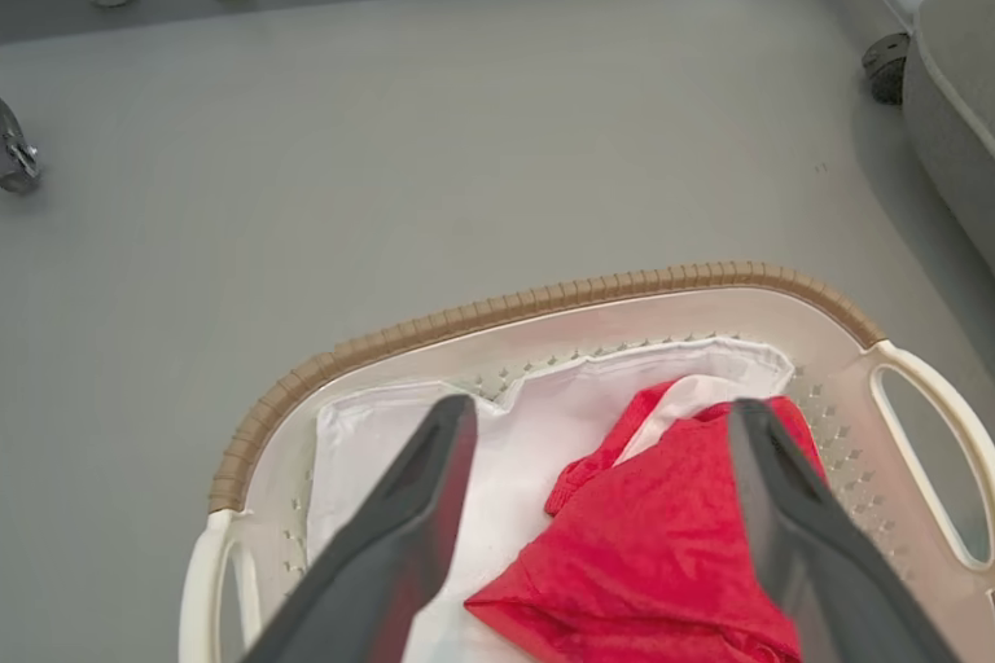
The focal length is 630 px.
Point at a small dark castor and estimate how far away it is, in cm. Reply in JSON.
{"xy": [885, 56], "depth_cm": 57.5}
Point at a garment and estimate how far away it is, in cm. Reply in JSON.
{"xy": [626, 600], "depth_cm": 27.4}
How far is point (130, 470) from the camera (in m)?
0.366
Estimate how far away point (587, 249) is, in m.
0.477
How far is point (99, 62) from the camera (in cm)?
48.3
